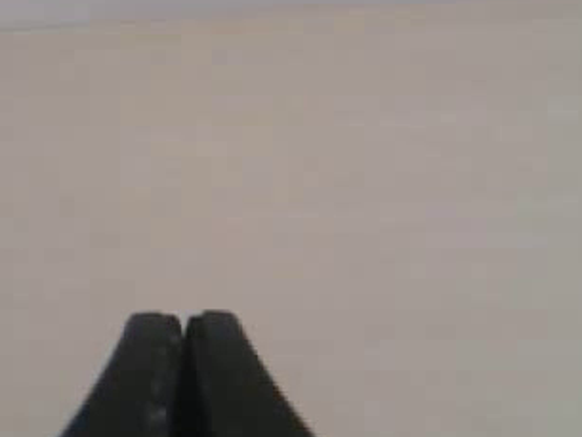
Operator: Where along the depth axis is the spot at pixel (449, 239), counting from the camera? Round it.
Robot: 47 cm
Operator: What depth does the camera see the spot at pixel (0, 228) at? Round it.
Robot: 47 cm
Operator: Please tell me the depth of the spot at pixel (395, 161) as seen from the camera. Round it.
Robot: 52 cm
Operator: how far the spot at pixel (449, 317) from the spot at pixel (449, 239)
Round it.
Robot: 6 cm
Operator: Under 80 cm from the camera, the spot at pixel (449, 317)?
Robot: yes
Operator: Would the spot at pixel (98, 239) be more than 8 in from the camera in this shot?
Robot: yes
